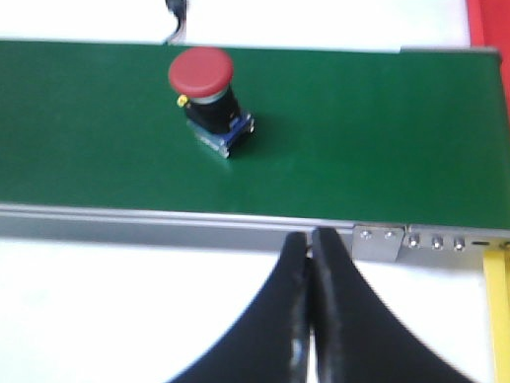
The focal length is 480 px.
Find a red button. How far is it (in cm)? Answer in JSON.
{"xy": [201, 72], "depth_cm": 28.6}
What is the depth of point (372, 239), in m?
0.327
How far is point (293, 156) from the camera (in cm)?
34.1
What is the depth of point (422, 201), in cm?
31.9
